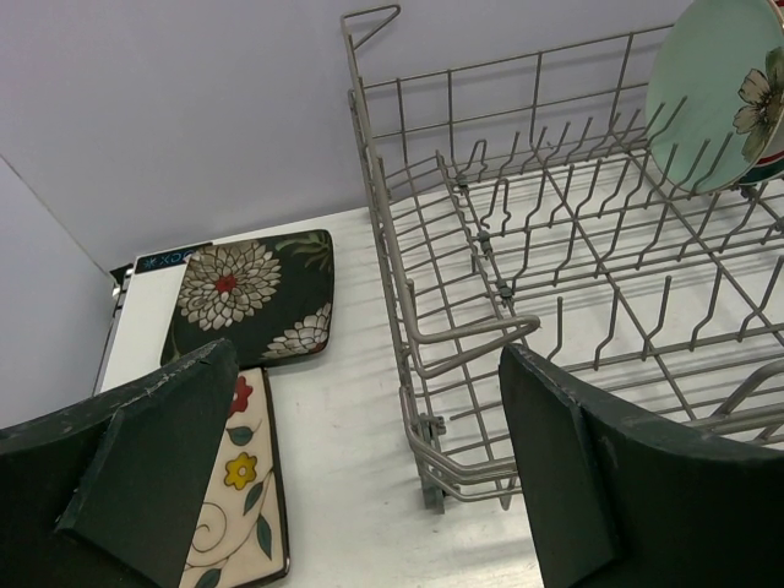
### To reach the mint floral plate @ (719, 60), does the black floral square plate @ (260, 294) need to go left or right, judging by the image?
right

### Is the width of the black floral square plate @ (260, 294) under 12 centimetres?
no

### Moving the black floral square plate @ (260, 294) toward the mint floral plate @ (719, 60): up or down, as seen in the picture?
up

